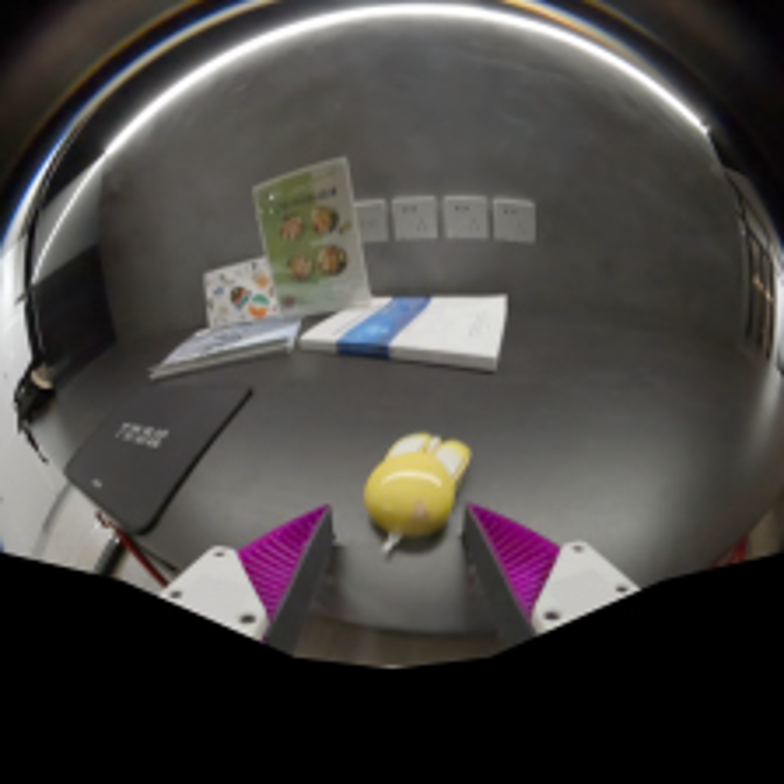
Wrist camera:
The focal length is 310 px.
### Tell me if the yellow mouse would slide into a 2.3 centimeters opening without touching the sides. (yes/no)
no

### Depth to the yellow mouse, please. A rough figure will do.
about 18 centimeters

